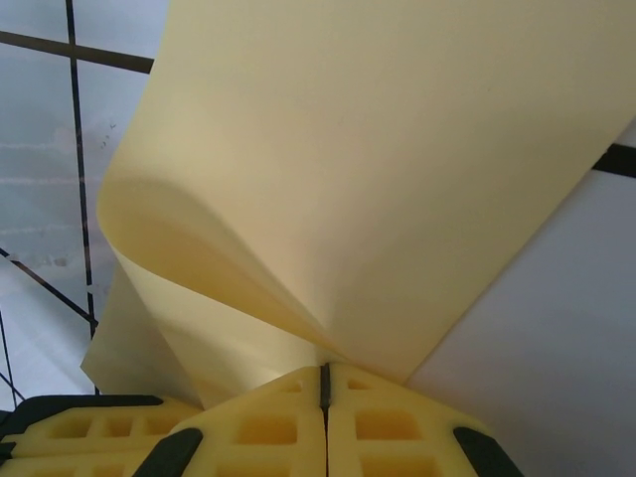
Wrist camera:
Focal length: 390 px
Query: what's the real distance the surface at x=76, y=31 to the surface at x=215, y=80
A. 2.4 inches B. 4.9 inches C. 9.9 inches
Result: A
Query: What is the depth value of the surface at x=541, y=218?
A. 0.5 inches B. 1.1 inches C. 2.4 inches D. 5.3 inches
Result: C
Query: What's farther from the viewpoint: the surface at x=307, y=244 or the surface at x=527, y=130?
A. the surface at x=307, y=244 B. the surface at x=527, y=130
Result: A
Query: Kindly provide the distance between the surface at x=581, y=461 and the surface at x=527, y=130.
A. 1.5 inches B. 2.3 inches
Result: B
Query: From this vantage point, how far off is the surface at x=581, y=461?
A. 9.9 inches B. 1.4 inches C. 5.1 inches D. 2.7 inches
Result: D
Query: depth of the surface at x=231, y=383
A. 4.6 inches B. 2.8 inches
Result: A
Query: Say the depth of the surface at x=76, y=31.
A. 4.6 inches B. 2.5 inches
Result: A
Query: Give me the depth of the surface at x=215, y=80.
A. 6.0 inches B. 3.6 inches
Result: B
